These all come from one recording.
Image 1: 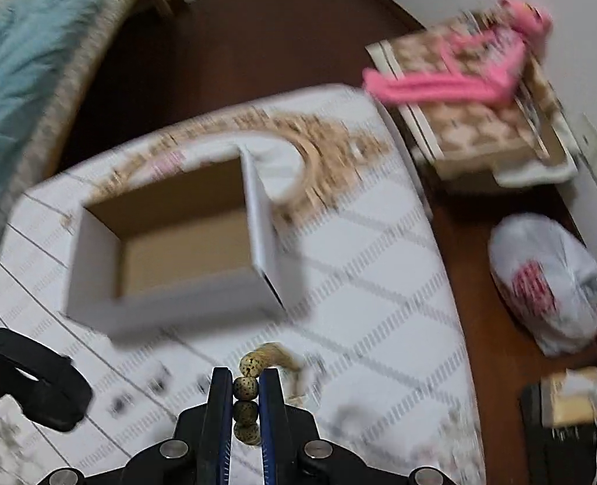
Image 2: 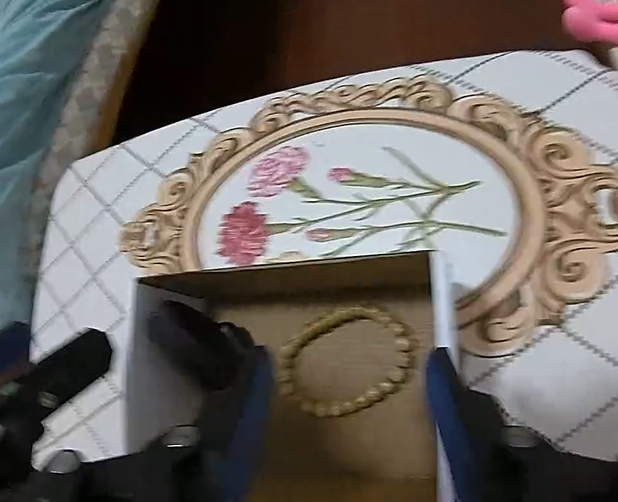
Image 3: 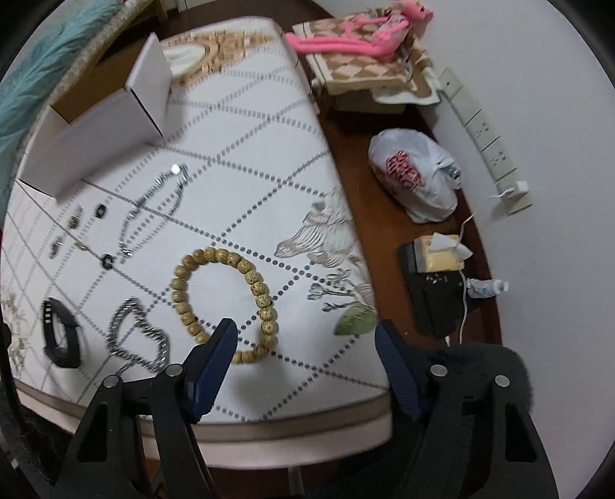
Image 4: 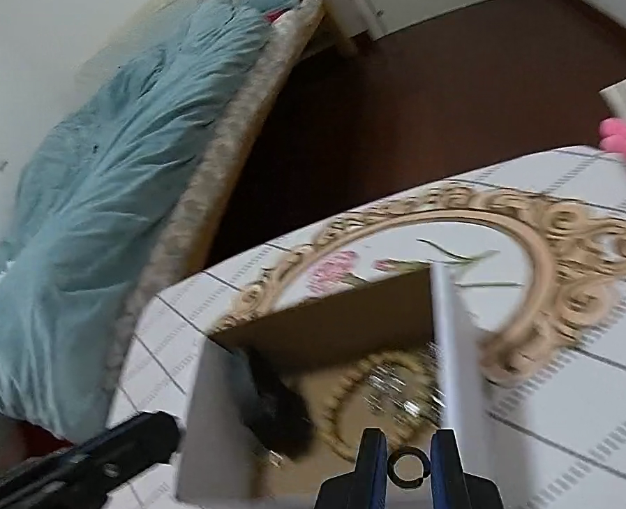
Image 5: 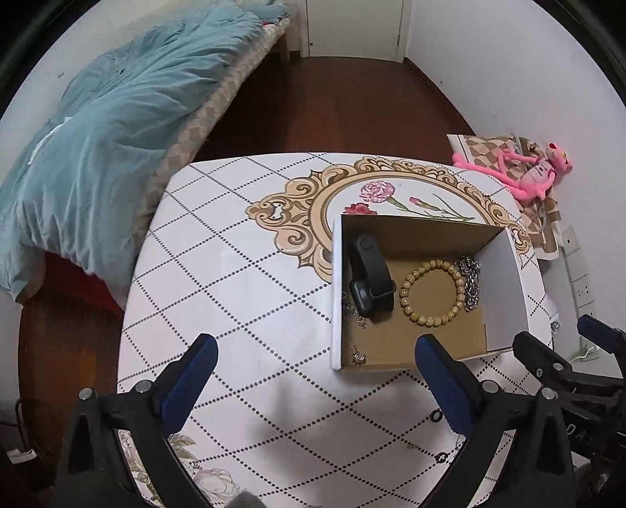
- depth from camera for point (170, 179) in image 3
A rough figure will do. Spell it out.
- one hundred sixty-five millimetres
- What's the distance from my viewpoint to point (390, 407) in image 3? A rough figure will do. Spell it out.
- one hundred fifty millimetres
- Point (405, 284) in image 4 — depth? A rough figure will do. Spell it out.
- two hundred thirty-six millimetres
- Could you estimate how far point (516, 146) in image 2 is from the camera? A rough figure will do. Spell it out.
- two hundred thirty-four millimetres
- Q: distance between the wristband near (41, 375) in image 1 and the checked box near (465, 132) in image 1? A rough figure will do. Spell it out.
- seven hundred sixty-one millimetres
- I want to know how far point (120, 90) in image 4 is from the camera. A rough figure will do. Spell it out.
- one thousand seven hundred twenty-three millimetres
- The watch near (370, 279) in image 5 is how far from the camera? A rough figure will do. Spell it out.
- one hundred ninety millimetres
